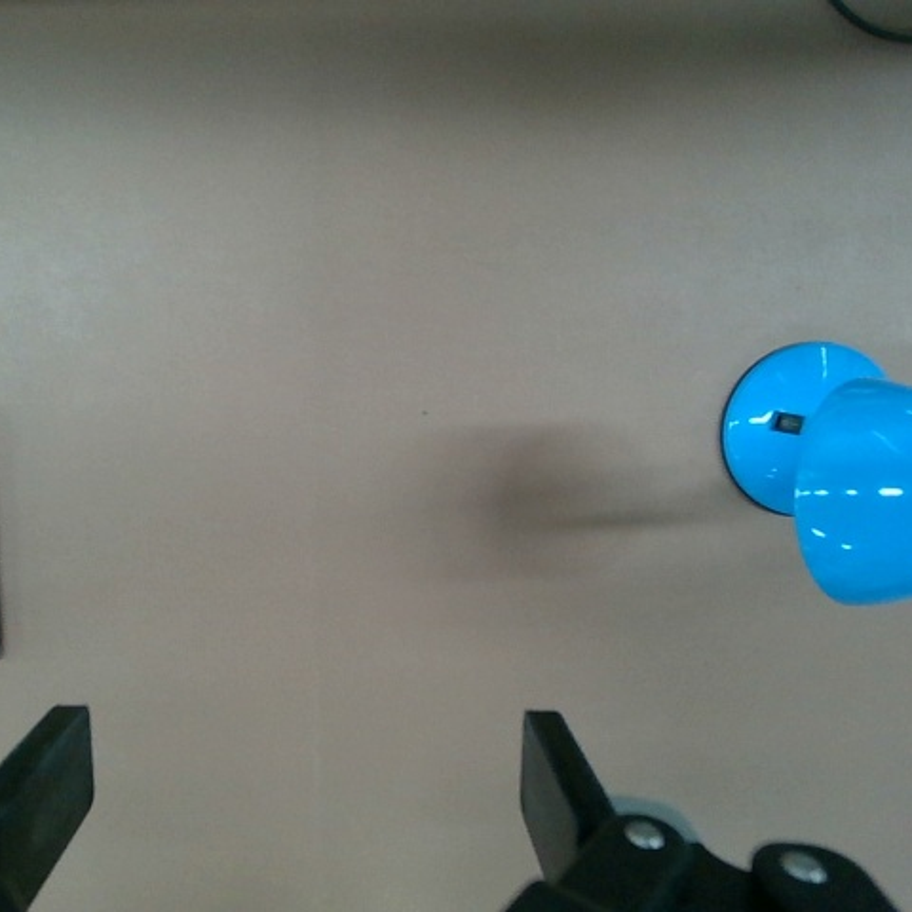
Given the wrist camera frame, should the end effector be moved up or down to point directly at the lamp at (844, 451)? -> Up
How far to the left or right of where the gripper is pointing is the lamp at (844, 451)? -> Right by 24.7 cm
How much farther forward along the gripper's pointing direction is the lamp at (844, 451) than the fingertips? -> 19.4 cm
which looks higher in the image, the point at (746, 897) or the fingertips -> The fingertips
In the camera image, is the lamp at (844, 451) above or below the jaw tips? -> Above
